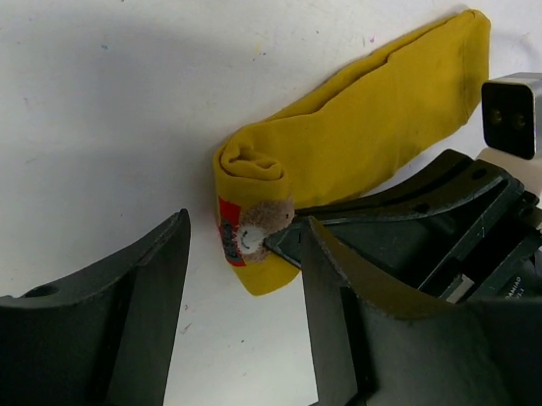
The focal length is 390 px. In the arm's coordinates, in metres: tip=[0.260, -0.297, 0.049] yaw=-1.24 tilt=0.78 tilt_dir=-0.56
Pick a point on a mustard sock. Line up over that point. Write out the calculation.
Mustard sock: at (336, 143)
Going straight down, the gripper lands at: (196, 187)
Offset right in the picture: about 0.078 m
Offset up in the picture: about 0.010 m
Picture right, in the arm's axes = (cos(yaw), sin(yaw)) = (cos(-1.24), sin(-1.24)) = (0.325, -0.946)
Picture up, in the arm's axes = (-sin(yaw), cos(yaw)) = (0.946, 0.325)
Move = offset right * picture right + offset up * picture up = 0.078 * (0.325, -0.946) + 0.010 * (0.946, 0.325) = (0.035, -0.071) m
Goal = tip + move = (0.260, -0.297) + (0.035, -0.071) = (0.295, -0.368) m
Length of the move = sqrt(0.035^2 + (-0.071)^2) = 0.079 m
Lined up to begin with (within 0.02 m)? 0.079 >= 0.02, so no
